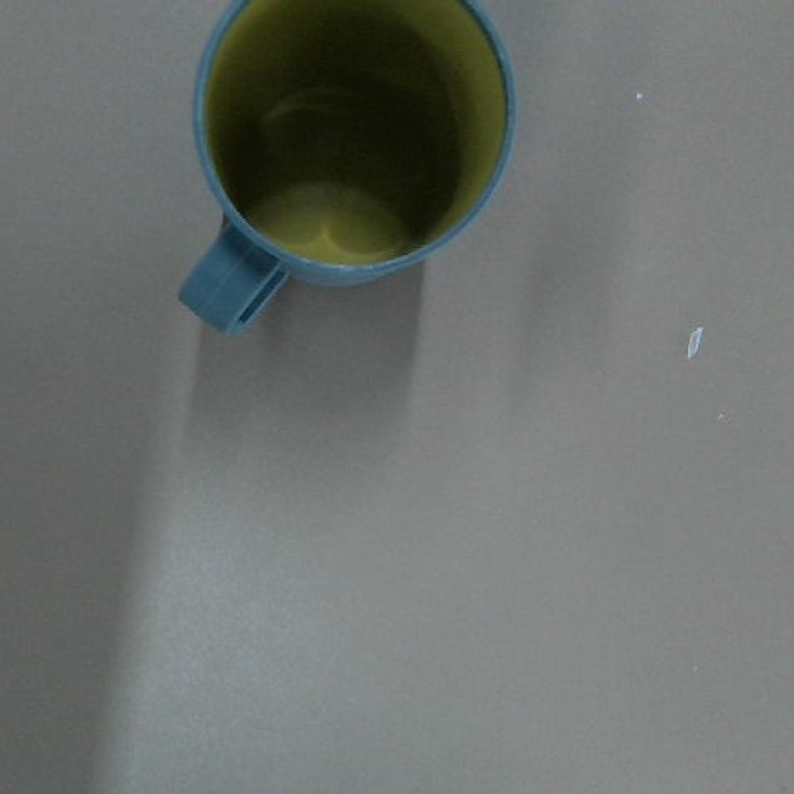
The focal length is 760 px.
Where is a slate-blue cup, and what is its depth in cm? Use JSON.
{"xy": [356, 141], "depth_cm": 29.0}
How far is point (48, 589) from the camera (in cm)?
29.6
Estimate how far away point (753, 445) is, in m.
0.315
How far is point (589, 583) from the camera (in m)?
0.314
